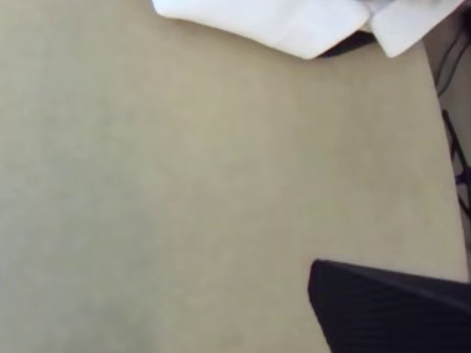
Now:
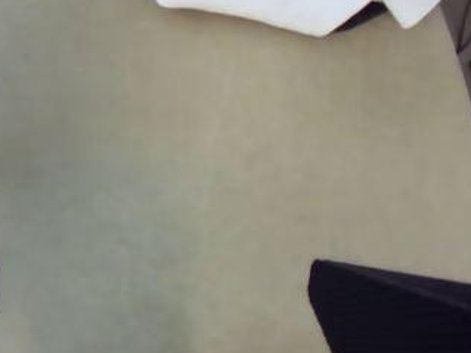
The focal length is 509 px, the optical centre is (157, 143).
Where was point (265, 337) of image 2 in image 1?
[233, 346]
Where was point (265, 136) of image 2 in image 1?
[246, 150]
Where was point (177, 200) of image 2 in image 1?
[157, 204]
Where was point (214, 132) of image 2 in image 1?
[198, 141]
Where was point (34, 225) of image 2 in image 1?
[13, 216]
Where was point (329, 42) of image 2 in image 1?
[316, 66]
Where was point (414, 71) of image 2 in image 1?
[394, 102]
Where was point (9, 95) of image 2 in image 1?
[1, 86]
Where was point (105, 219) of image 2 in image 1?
[84, 216]
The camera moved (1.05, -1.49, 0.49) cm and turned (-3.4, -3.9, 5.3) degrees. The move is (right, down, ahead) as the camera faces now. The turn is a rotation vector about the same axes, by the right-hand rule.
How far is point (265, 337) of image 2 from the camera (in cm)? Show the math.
Same point in image 1: (233, 346)
Lens distortion: too large to triangulate
Estimated depth ~ 26.2 cm
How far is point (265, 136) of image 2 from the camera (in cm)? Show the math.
Same point in image 1: (246, 150)
Lens distortion: small
Corrected for the turn = (246, 150) rotated by (3.4, 3.9, -5.3) degrees = (281, 110)
Parallax in y = 110 - 136 = -26 px
Pixels from centre = 110 - 143 = -33 px
Depth = (focal length * move down - pixels from centre * move ahead) / parallax = (509 * (-1.49) - (-33) * 0.49) / (-26) = (-758.41 - (-16.17)) / (-26) = -742.24 / (-26) = 28.5 cm
